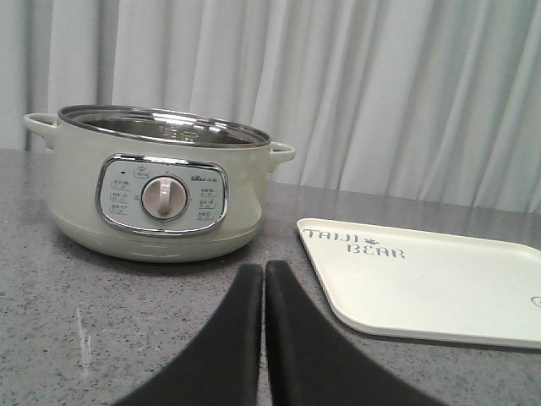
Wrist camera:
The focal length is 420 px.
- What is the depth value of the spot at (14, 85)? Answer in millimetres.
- I'd say 775 millimetres.
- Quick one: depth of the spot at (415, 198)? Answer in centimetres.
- Estimated at 91 centimetres.
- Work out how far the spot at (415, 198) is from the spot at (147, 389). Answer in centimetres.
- They're about 91 centimetres apart.
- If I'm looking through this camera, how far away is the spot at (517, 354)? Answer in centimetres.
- The spot at (517, 354) sits about 37 centimetres away.
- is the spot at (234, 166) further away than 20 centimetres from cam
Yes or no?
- Yes.
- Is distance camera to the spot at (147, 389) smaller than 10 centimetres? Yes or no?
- Yes.
